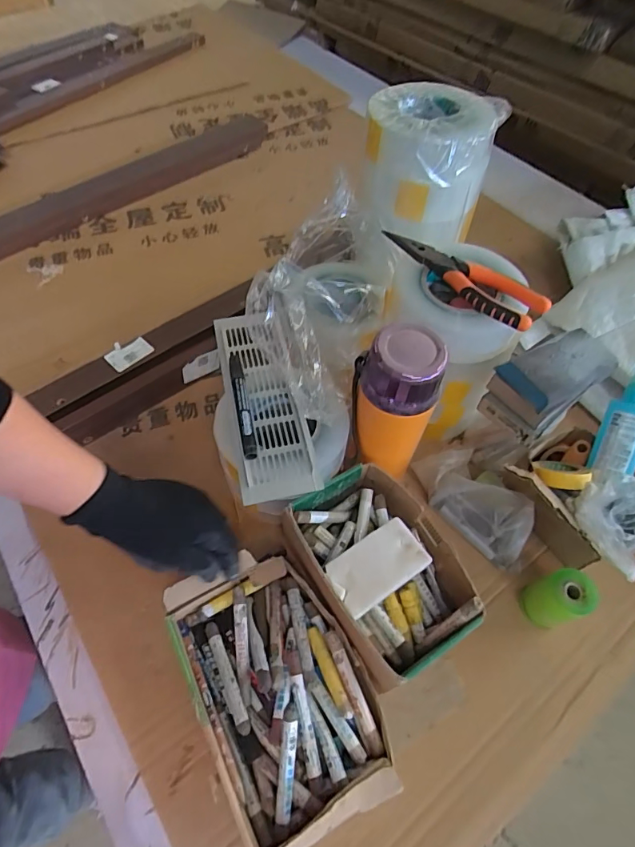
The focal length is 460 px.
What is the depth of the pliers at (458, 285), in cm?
47.9
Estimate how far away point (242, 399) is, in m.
0.47
